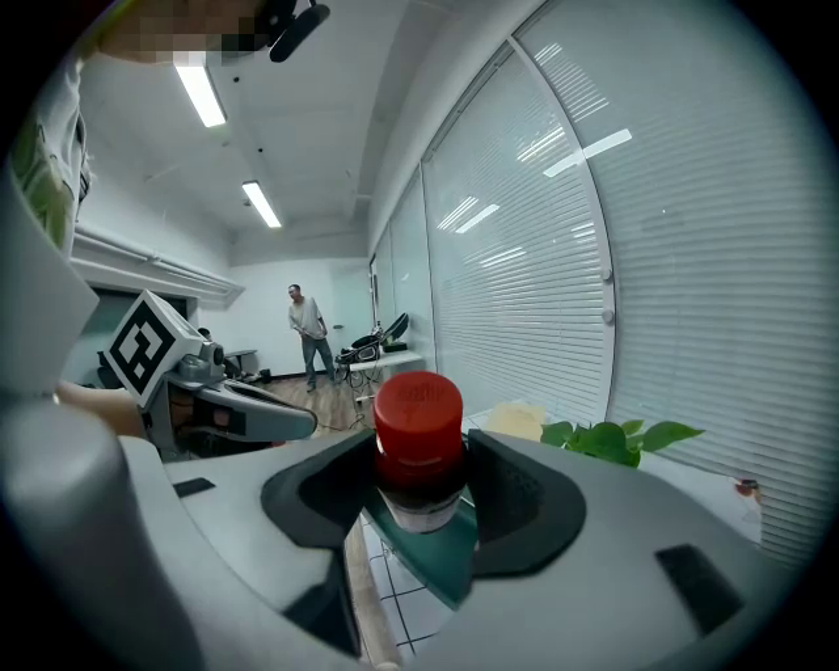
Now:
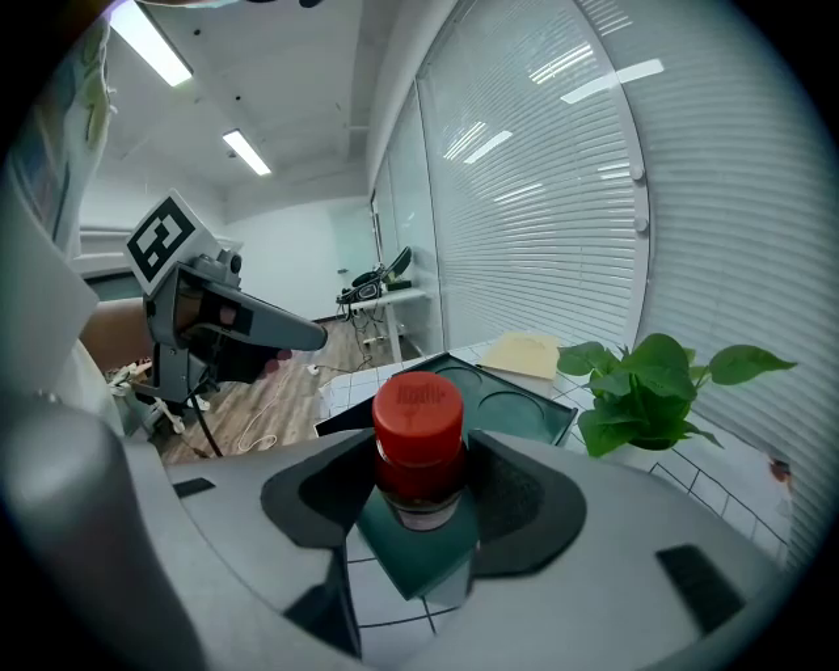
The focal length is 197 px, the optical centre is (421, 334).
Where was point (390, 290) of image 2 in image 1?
[386, 352]
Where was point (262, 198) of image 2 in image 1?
[270, 247]
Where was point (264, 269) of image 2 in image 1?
[263, 317]
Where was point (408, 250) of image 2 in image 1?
[405, 317]
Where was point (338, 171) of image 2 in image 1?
[342, 232]
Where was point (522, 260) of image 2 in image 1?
[511, 337]
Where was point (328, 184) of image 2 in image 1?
[332, 243]
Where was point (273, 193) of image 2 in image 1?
[280, 244]
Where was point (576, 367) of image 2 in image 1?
[553, 440]
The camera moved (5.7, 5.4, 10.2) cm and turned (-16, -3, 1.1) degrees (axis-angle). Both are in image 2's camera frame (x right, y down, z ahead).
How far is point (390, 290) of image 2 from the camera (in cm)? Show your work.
Same point in image 1: (386, 352)
Lens distortion: small
Corrected for the turn = (386, 352) rotated by (16, 3, -1.1) degrees = (396, 297)
Disparity in y = 297 - 290 = 7 px, too small to triangulate
Depth by eye ≈ 191.7 cm
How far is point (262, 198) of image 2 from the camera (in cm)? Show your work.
Same point in image 1: (270, 247)
Lens distortion: too large to triangulate
Depth by eye ≈ 292.4 cm
